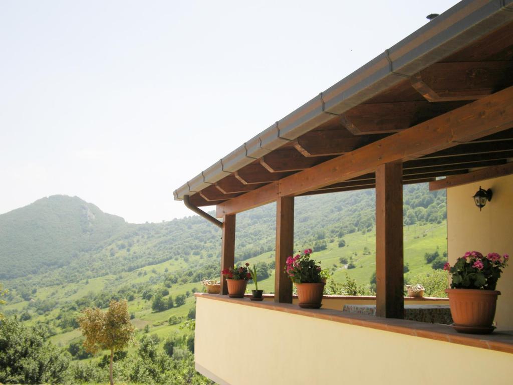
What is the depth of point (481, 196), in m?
6.715
